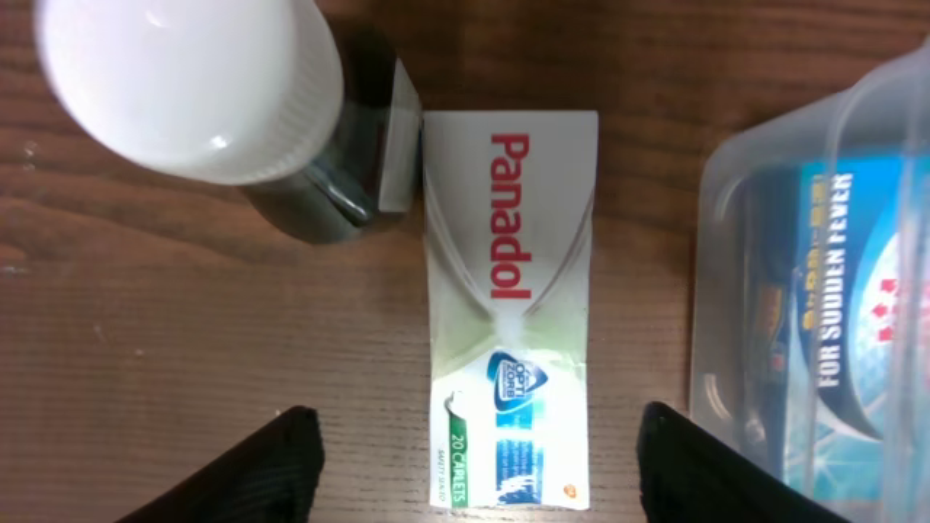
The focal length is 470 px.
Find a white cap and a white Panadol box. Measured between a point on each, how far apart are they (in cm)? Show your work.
White cap: at (198, 80), depth ≈ 5.2 cm
White Panadol box: at (509, 160), depth ≈ 13.4 cm
Difference in the image plane ≈ 4.3 cm
Depth difference = 13.4 − 5.2 = 8.2 cm
Total distance = √(difference in the image plane² + depth difference²) = √(4.3² + 8.2²) = 9.3 cm
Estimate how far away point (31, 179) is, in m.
0.16
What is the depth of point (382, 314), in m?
0.17
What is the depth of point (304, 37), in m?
0.06
